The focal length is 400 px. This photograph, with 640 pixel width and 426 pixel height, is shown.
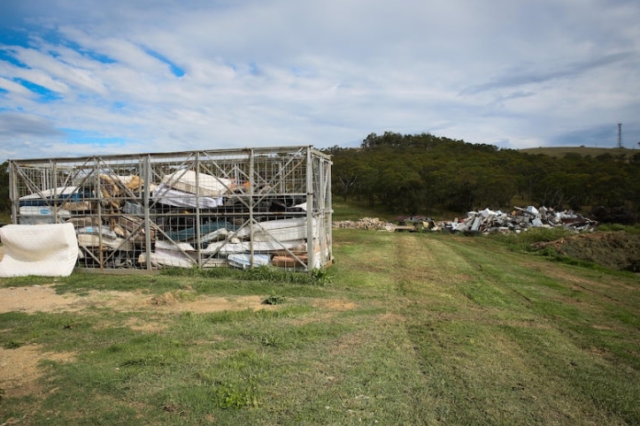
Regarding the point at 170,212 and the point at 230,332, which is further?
the point at 170,212

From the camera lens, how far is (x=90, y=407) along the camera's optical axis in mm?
4490

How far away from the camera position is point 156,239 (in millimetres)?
12807

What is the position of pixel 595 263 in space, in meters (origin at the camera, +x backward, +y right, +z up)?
(-16.70, 11.15, -2.07)

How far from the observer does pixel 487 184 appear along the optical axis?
123 feet

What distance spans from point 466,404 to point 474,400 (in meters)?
0.15

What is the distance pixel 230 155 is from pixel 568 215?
1059 inches

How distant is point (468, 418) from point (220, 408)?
2.74 meters

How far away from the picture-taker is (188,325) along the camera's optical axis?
7.46 m

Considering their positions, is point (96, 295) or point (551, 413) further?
point (96, 295)

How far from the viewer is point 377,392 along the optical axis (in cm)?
493

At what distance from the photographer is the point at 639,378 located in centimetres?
553

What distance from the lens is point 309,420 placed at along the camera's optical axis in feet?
14.0

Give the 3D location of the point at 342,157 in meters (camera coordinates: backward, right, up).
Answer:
(-66.75, 3.60, 9.10)

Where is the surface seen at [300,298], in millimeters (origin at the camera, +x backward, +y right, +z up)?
(-9675, -475, -2061)

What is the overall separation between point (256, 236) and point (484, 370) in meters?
7.76

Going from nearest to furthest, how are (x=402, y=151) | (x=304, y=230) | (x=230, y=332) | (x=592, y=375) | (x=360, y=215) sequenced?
(x=592, y=375) < (x=230, y=332) < (x=304, y=230) < (x=360, y=215) < (x=402, y=151)

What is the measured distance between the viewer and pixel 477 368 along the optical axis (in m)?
5.71

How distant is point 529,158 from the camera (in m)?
55.0

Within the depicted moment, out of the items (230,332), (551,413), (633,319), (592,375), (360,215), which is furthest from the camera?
(360,215)

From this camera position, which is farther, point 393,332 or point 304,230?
point 304,230

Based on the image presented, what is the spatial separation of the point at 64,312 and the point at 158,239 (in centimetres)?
458

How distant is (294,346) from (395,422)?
8.05 feet
